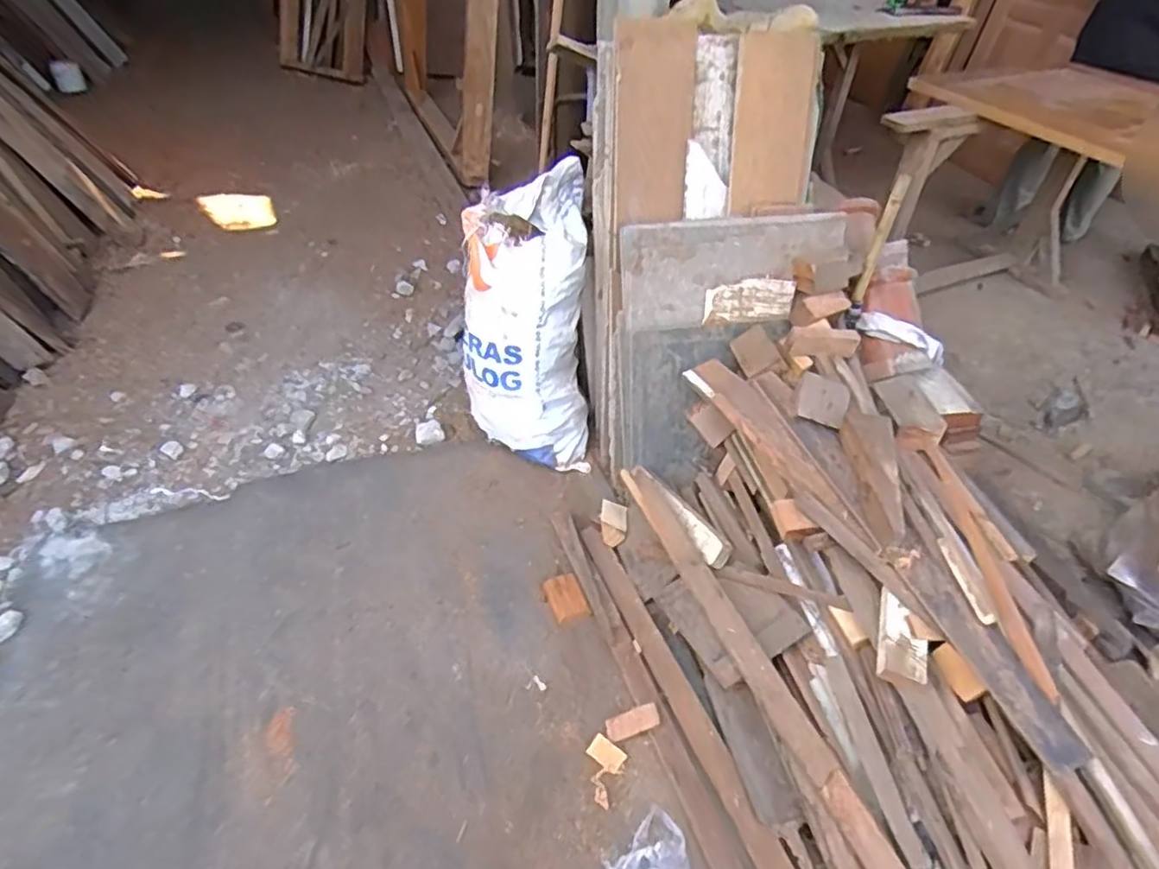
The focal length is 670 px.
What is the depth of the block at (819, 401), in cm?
146.9
